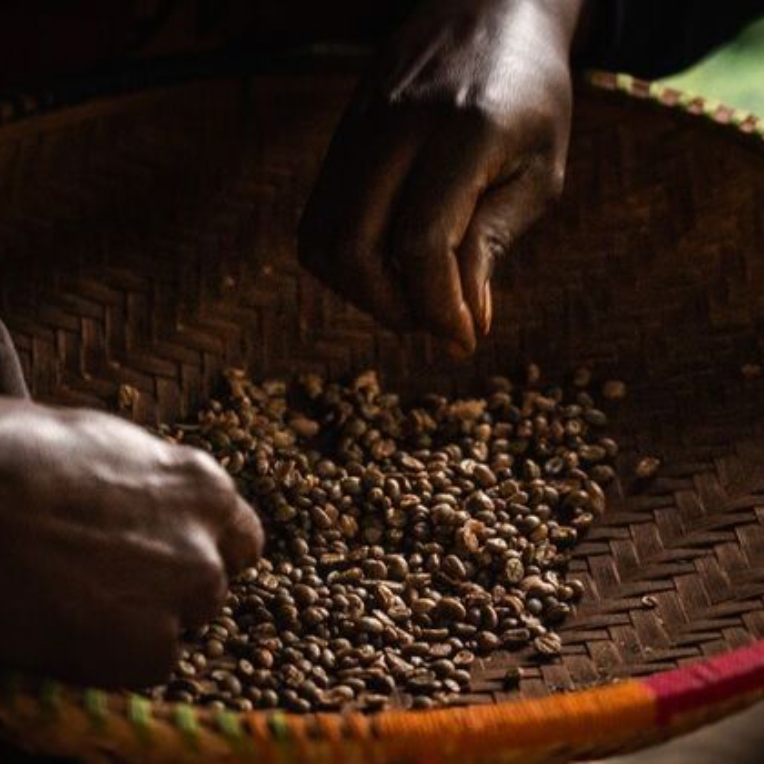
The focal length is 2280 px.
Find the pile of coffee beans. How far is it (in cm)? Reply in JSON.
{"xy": [393, 537], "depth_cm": 78.4}
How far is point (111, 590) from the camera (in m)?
0.593
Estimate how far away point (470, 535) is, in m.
0.775
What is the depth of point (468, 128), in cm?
74.5
